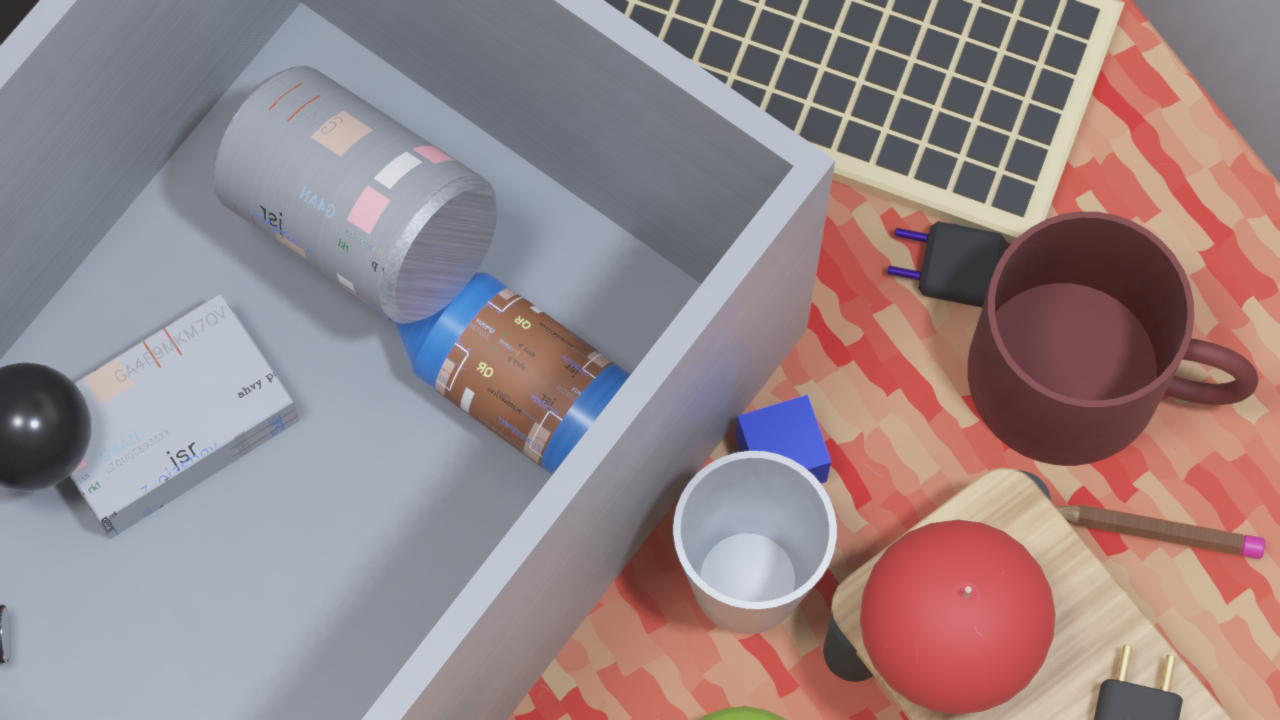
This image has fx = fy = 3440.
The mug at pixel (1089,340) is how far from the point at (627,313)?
about 0.7 feet
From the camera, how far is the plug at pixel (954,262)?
about 5.2 feet
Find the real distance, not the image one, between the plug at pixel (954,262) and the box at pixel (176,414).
about 1.2 feet
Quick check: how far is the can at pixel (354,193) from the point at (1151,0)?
about 2.4 feet
